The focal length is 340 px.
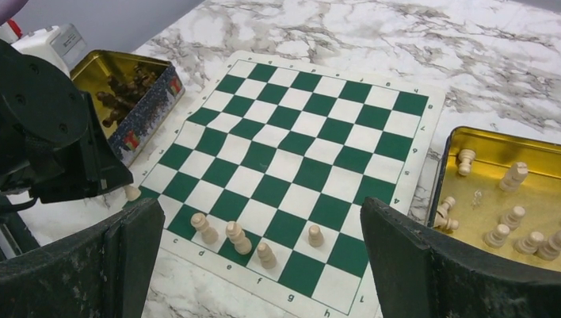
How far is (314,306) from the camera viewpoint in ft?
1.065

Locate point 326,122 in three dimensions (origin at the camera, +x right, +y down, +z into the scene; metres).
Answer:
(0.061, -0.048, 0.455)

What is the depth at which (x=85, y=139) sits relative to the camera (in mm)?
301

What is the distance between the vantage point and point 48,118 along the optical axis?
7.72 inches

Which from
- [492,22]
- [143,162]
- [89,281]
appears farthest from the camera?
[492,22]

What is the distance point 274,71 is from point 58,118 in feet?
1.206

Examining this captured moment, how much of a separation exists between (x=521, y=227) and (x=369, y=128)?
7.48 inches

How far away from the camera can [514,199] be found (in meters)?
0.352

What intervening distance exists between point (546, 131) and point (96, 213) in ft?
1.800

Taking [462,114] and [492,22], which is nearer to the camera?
[462,114]

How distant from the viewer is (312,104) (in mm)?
478

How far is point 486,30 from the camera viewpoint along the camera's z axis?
0.511m

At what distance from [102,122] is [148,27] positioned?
29.6cm

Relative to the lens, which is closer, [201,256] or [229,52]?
[201,256]

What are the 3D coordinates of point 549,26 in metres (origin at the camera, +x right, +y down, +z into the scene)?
(0.382, -0.188, 0.495)

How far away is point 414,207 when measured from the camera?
0.367 m

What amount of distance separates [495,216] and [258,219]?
9.57 inches

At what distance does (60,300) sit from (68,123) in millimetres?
165

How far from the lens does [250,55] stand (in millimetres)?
566

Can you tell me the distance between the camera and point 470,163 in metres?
0.375

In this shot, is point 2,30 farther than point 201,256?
No

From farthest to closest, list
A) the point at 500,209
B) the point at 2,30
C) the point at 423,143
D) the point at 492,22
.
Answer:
the point at 492,22 > the point at 423,143 > the point at 500,209 > the point at 2,30

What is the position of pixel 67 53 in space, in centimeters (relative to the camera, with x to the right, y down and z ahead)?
(-18.9, -9.4, 29.9)
